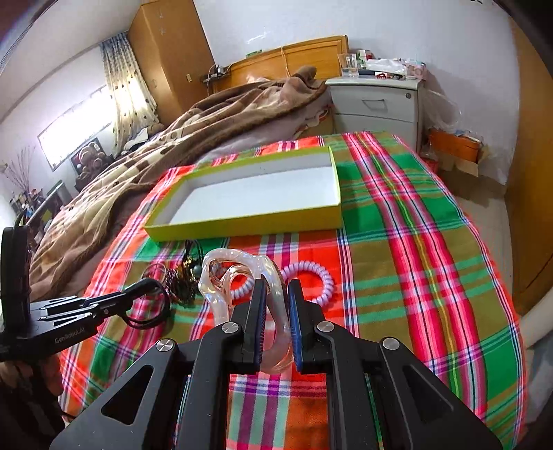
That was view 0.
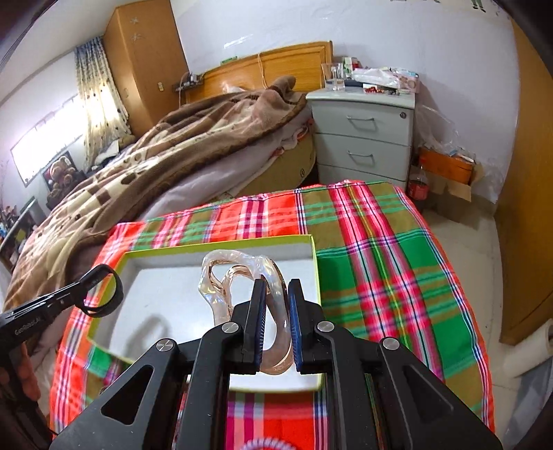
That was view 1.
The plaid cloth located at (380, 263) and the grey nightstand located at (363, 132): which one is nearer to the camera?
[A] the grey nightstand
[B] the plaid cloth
B
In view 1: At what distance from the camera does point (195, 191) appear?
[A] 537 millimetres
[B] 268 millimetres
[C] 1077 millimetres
A
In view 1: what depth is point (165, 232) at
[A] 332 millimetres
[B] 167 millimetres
A
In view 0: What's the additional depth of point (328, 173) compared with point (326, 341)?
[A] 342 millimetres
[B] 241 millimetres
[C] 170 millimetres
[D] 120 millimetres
B
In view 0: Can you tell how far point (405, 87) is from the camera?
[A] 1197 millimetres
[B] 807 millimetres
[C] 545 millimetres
C
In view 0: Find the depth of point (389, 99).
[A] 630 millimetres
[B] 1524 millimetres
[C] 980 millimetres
A
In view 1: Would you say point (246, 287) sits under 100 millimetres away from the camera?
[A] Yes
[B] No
B
